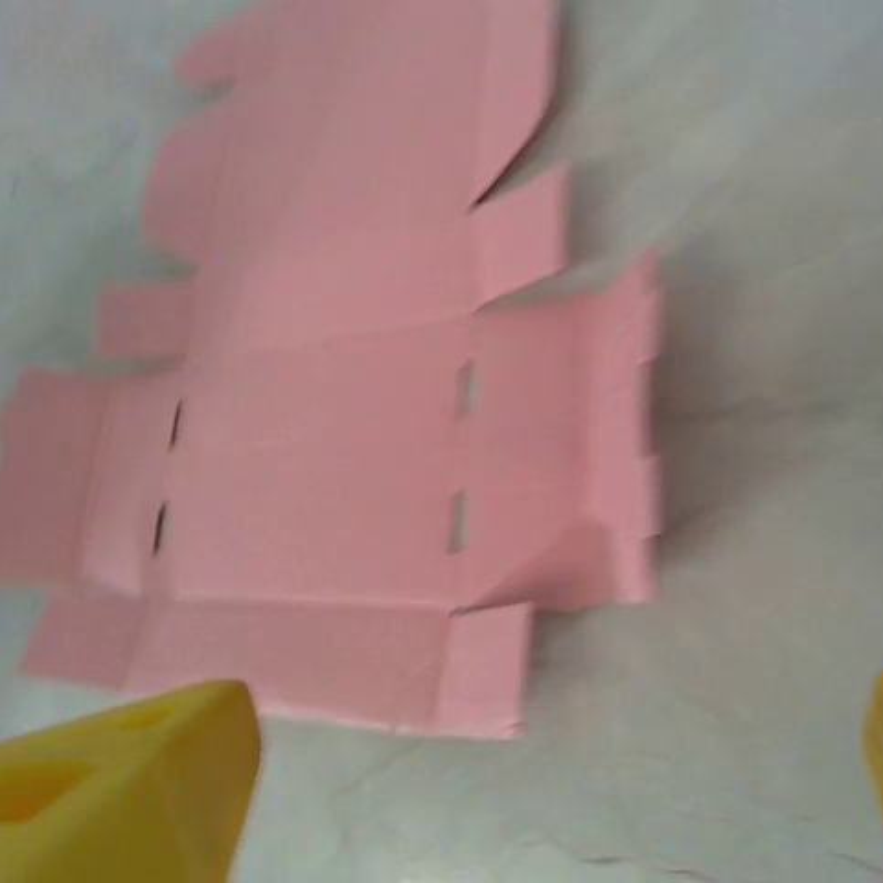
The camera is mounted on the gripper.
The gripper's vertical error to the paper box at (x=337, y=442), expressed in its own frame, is 4.5 cm down.
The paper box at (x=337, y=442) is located 19.5 cm from the end effector's fingertips.
